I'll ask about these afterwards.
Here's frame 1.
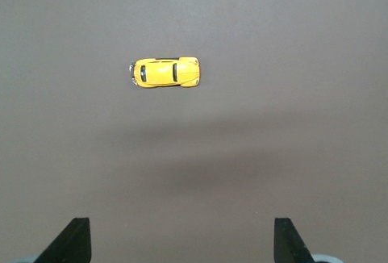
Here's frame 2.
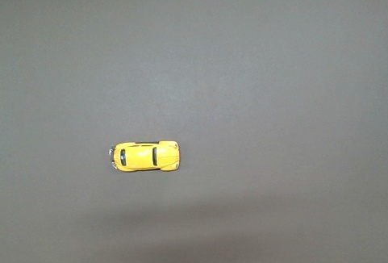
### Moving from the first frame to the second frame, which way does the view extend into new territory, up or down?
Up.

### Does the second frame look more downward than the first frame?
No.

